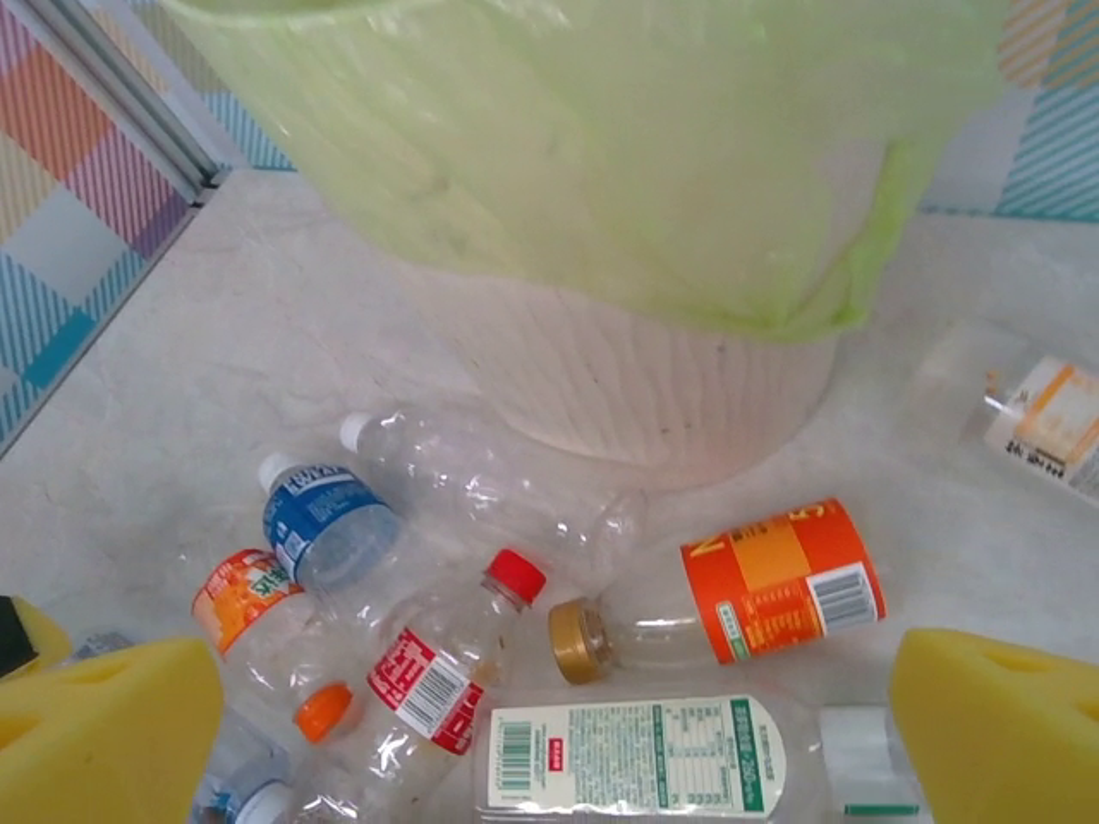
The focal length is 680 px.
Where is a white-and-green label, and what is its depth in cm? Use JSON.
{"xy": [680, 754], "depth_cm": 26.3}
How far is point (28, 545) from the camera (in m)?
0.519
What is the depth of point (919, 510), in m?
0.345
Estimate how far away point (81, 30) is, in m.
0.628
